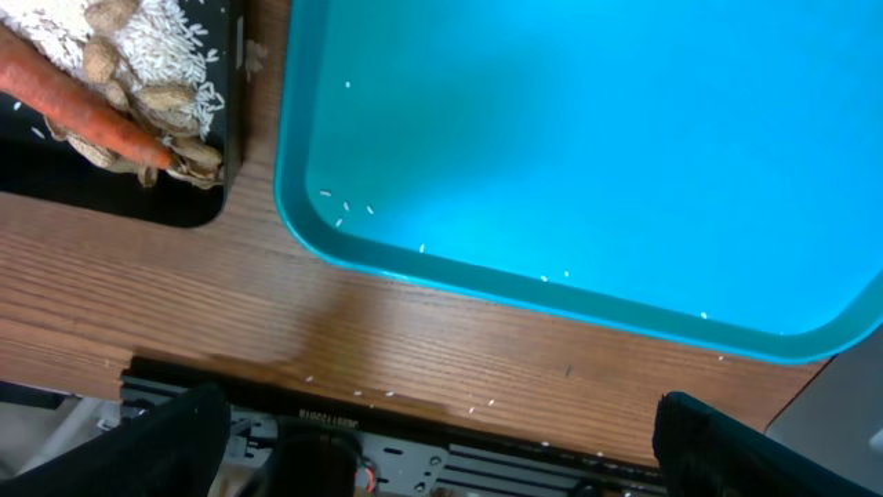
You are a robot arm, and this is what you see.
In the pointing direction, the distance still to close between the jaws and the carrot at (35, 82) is 14.4 centimetres.
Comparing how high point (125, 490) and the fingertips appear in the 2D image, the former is lower.
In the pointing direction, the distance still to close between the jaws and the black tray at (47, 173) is 16.5 centimetres.
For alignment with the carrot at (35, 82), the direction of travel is left.
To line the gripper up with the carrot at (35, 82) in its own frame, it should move 18.5 centimetres left and 5.2 centimetres up.
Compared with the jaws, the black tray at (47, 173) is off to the left.
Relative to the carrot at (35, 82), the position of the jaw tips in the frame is lower.
